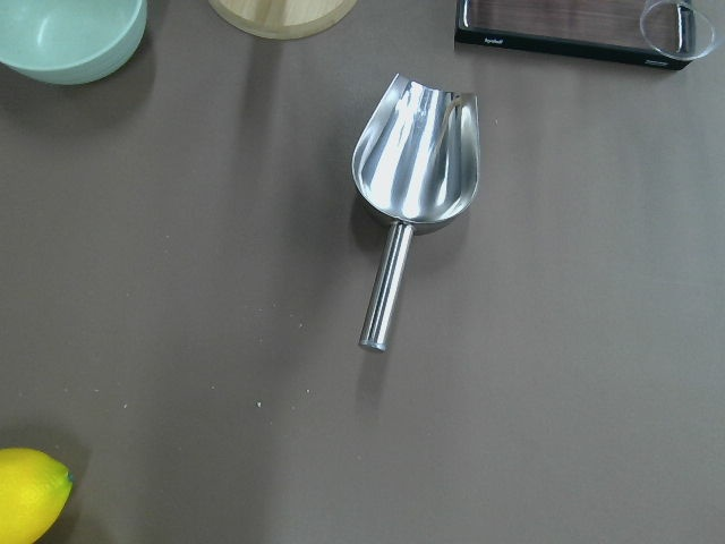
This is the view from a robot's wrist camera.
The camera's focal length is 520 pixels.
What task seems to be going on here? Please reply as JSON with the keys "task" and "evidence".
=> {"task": "unclear, possibly getting ready to pick up the metal scoop", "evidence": "the scoop lies near the middle of the view and nothing is being held"}
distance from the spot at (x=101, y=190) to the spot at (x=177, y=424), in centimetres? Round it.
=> Around 19 cm.
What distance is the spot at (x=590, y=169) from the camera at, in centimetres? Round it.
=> Around 45 cm.
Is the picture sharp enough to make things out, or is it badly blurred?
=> Sharp enough, not badly blurred
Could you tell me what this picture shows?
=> A shiny metal scoop lies on a grey-brown surface, with a yellow lemon-like object at the lower left and a pale green bowl, a round wooden item, a dark tray-like object and a clear round rim partly in view along the top.
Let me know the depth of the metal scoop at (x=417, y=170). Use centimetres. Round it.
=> Around 41 cm.
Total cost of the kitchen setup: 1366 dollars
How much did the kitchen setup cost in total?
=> 1366 dollars
